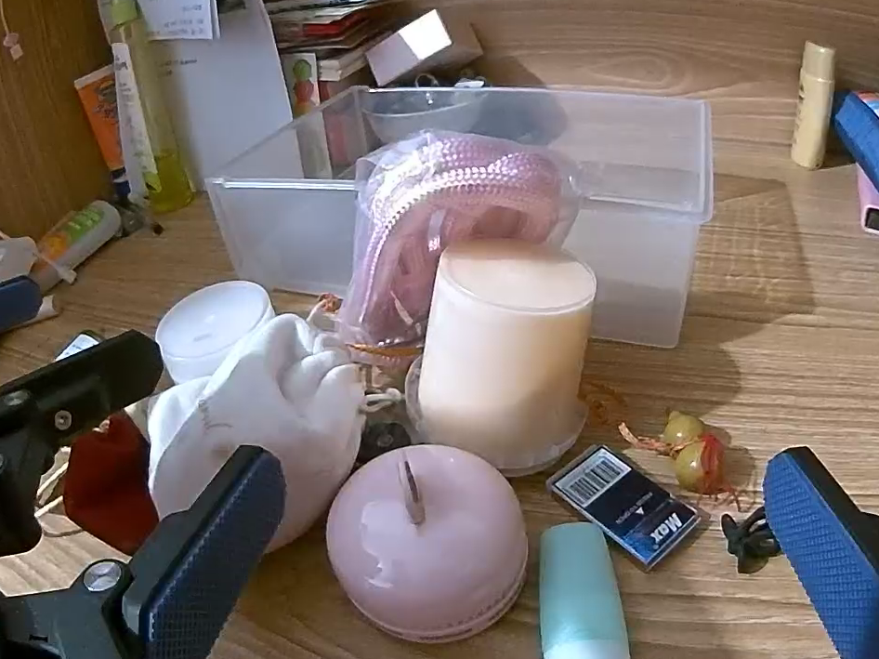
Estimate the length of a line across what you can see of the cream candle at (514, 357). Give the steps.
Real size: about 5.3 cm
Edge pixels: (423, 347), (582, 365)
Size in pixels = sqrt((582 - 423)^2 + (365 - 347)^2) = 160 px
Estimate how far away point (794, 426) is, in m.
0.214
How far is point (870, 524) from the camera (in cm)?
7.4
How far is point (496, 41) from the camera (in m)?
0.465
